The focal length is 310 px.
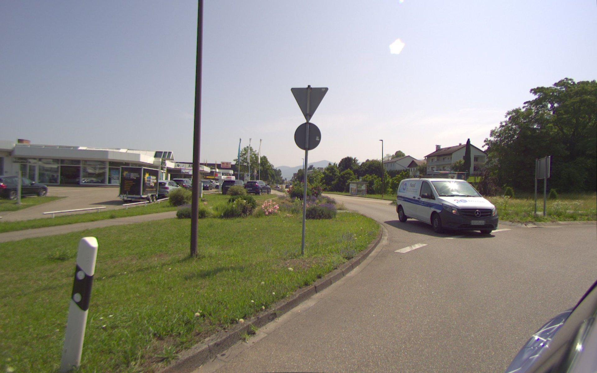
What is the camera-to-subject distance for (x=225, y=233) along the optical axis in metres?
9.61

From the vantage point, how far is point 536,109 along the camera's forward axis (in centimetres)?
6645

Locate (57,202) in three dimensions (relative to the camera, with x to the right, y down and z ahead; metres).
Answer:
(-16.23, 1.29, 21.19)

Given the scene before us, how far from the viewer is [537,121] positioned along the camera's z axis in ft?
194

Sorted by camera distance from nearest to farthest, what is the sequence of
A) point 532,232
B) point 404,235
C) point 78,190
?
point 404,235 → point 532,232 → point 78,190

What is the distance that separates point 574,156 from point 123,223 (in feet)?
243

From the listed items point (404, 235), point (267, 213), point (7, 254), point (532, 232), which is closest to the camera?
point (7, 254)

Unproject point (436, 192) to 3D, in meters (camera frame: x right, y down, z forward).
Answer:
(5.02, 0.31, 10.93)

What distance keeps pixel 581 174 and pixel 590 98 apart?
14893mm

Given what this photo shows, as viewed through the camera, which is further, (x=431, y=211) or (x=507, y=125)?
(x=507, y=125)

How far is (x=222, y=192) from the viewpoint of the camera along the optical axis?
34645 millimetres

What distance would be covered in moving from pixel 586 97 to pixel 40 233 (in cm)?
7558

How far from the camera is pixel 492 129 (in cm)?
6189

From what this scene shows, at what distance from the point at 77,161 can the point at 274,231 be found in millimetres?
51305

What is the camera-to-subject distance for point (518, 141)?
57.5 meters

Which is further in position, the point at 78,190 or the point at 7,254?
the point at 78,190

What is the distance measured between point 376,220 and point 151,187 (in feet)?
61.8

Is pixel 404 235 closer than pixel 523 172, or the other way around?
pixel 404 235

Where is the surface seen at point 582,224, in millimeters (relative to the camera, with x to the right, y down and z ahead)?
(12347, 1716, 13222)

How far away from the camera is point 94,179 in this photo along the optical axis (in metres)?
44.3

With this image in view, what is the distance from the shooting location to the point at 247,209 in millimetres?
13870

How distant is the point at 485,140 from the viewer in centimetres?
6265

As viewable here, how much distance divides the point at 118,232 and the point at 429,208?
1077cm
